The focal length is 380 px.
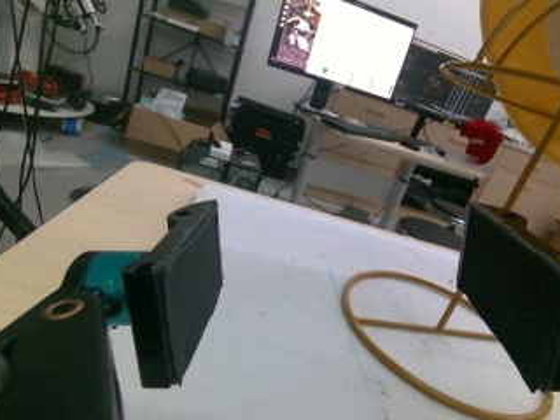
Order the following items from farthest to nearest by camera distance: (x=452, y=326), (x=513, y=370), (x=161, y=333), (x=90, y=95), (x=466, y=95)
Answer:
(x=90, y=95) > (x=466, y=95) > (x=452, y=326) > (x=513, y=370) > (x=161, y=333)

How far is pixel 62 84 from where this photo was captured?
2.776 m

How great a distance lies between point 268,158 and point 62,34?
6.092 ft

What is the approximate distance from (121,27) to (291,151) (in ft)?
5.477

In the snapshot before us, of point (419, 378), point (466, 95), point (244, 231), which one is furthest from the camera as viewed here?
point (466, 95)

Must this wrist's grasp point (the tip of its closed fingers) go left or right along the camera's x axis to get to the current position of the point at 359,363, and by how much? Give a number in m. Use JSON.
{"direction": "right", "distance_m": 0.030}

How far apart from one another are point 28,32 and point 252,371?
9.832ft

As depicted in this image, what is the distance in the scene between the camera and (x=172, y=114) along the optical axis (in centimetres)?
261.6

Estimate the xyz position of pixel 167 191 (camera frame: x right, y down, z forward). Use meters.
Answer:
(-0.122, -0.020, 0.421)

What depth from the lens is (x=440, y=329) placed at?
0.907 feet

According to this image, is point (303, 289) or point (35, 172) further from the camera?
point (35, 172)

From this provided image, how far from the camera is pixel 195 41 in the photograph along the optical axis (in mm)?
3150

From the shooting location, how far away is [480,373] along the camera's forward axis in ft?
0.808

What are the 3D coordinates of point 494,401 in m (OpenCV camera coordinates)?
(0.132, 0.118, 0.224)

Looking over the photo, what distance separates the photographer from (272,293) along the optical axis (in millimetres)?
264

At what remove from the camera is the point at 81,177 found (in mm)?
1993

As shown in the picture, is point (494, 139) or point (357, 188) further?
point (357, 188)

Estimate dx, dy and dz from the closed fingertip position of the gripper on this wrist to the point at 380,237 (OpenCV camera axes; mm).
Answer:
(102, 26, 333)

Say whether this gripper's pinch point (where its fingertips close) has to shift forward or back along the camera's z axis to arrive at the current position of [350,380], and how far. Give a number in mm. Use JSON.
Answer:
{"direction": "forward", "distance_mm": 94}

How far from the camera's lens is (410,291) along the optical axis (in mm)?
331

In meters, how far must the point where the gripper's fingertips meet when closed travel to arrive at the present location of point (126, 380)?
0.123

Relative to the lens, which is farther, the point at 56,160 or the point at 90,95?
the point at 90,95

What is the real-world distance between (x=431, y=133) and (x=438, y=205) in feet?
2.300

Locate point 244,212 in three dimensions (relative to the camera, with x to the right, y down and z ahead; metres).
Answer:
(-0.035, 0.003, 0.386)

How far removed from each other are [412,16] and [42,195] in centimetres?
290.0

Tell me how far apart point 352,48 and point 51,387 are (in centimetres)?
186.6

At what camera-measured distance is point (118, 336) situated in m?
0.192
